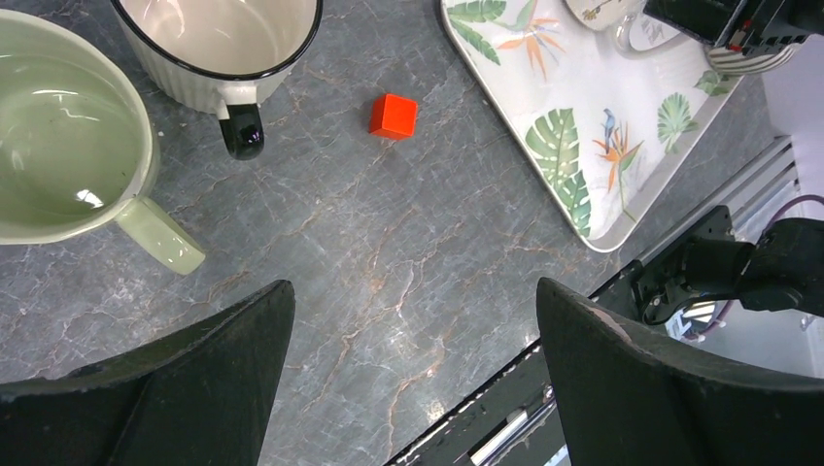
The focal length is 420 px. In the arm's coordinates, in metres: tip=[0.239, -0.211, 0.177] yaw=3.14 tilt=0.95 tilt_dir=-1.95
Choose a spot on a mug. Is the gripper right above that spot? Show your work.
Mug: pixel (78, 143)
Going straight down, the gripper lands at: (306, 256)
Error right in the picture ≈ -0.128 m
Error up in the picture ≈ 0.070 m
Picture right, in the arm's axes = (cos(yaw), sin(yaw)) = (cos(3.14), sin(3.14)) = (-1.000, 0.002)
Picture up, in the arm's axes = (-sin(yaw), cos(yaw)) = (-0.002, -1.000)
Move = error right * picture right + error up * picture up = -0.128 * (-1.000, 0.002) + 0.070 * (-0.002, -1.000) = (0.128, -0.070) m
New position = tip + move = (0.239, -0.211) + (0.128, -0.070) = (0.367, -0.281) m
Distance to move = sqrt(0.128^2 + (-0.070)^2) = 0.146 m
Lined up (within 0.02 m)? 0.146 >= 0.02, so no
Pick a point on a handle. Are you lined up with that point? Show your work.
Handle: pixel (147, 223)
Going straight down, the gripper lands at: (306, 256)
Error right in the picture ≈ -0.089 m
Error up in the picture ≈ 0.024 m
Picture right, in the arm's axes = (cos(yaw), sin(yaw)) = (cos(3.14), sin(3.14)) = (-1.000, 0.002)
Picture up, in the arm's axes = (-sin(yaw), cos(yaw)) = (-0.002, -1.000)
Move = error right * picture right + error up * picture up = -0.089 * (-1.000, 0.002) + 0.024 * (-0.002, -1.000) = (0.089, -0.024) m
New position = tip + move = (0.239, -0.211) + (0.089, -0.024) = (0.328, -0.235) m
Distance to move = sqrt(0.089^2 + (-0.024)^2) = 0.092 m
Lined up (within 0.02 m)? 0.092 >= 0.02, so no
